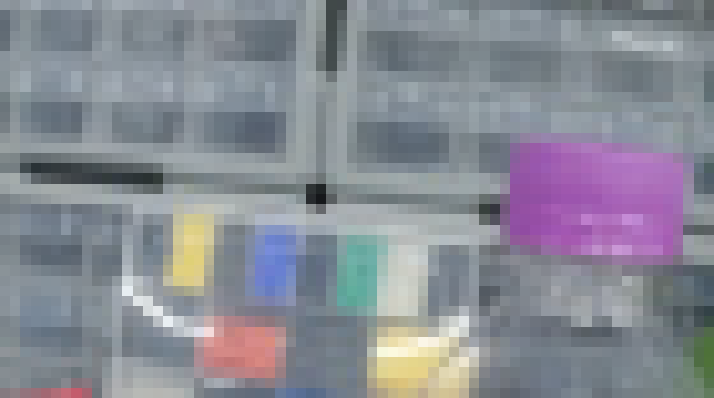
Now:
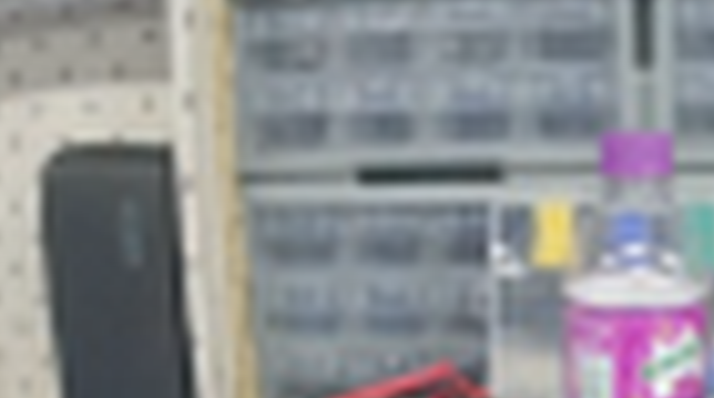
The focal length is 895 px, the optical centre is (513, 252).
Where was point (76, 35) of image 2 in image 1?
out of view
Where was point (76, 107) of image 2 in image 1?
out of view
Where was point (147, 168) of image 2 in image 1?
out of view
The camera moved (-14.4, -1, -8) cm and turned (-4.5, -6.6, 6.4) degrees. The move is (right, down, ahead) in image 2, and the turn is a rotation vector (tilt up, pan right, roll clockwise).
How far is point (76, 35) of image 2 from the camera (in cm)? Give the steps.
Match in image 1: out of view, so can't triangulate
Depth by eye ≈ 56.9 cm
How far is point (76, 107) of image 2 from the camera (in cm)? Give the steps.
Match in image 1: out of view, so can't triangulate
Depth by eye ≈ 58.1 cm
